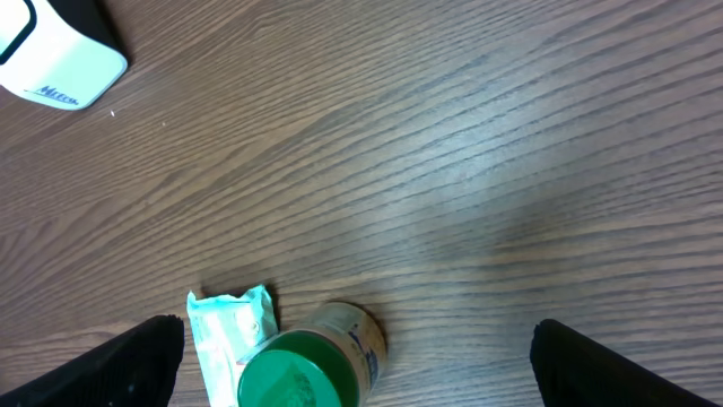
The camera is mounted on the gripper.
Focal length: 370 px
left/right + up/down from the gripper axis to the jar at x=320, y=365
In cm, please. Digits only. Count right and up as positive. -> (-2.0, -8.4)
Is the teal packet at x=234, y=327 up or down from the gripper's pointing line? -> down
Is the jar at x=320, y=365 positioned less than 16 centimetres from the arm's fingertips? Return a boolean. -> true
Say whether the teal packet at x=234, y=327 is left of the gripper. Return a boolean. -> true
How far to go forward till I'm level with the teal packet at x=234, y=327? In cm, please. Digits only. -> 13.7
